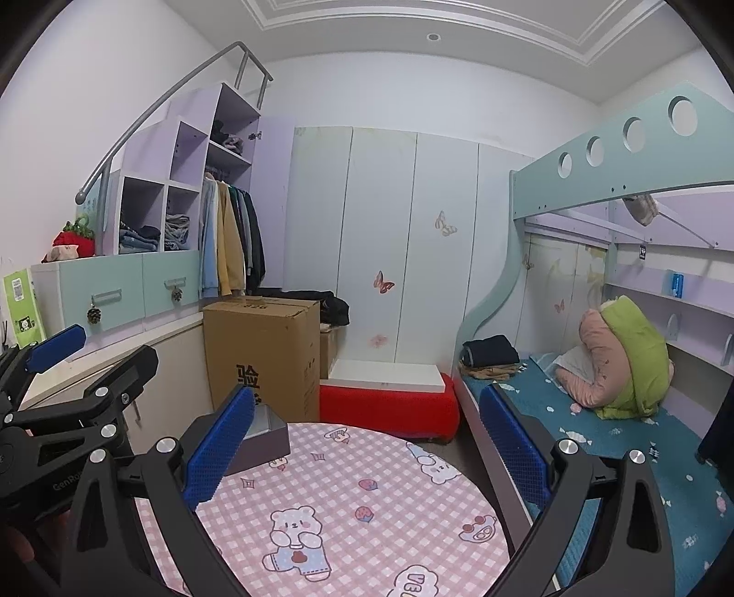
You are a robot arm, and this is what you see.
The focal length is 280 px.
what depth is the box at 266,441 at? 0.43 m
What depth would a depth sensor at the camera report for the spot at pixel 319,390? 1.38 m
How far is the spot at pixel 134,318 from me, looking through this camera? 0.76 m
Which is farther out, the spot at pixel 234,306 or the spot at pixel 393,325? The spot at pixel 393,325
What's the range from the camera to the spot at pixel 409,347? 1.76 m
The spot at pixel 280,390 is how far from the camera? 1.08 m
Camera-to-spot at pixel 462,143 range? 1.50 m
